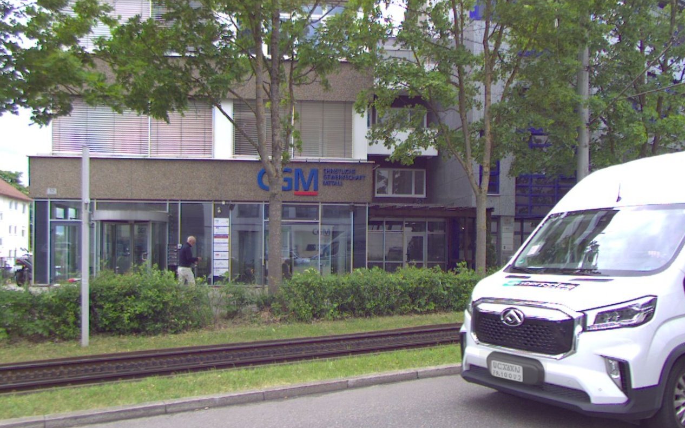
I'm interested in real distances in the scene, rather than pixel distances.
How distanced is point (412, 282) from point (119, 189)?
10372 millimetres

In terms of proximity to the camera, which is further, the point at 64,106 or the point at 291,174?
the point at 291,174

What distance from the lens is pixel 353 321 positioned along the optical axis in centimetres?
1093

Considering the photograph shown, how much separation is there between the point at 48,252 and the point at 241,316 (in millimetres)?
9938

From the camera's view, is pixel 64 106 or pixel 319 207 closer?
pixel 64 106

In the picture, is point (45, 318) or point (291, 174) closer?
point (45, 318)

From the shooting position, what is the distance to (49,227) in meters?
17.0

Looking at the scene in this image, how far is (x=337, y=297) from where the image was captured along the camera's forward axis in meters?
11.6

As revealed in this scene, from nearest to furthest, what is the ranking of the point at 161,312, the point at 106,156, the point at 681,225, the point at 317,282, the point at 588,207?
the point at 681,225 < the point at 588,207 < the point at 161,312 < the point at 317,282 < the point at 106,156

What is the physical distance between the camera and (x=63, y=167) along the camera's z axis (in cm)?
1705

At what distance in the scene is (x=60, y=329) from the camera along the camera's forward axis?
28.0 feet

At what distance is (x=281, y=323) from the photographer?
10.4 m

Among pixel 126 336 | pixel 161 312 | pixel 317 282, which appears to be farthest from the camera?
pixel 317 282

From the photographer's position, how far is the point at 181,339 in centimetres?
869

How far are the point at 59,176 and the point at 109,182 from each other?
1595 millimetres

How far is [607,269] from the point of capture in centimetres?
518

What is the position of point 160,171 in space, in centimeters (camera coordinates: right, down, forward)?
(-607, -137, 1746)

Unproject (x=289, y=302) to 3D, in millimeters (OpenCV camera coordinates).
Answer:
(-1118, 1782, 11047)

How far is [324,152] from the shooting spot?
18396 mm

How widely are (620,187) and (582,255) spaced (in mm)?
1068

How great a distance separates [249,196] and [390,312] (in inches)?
304

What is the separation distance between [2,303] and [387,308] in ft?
25.3

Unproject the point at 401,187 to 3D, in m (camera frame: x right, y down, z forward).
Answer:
(3.61, -1.60, 34.11)
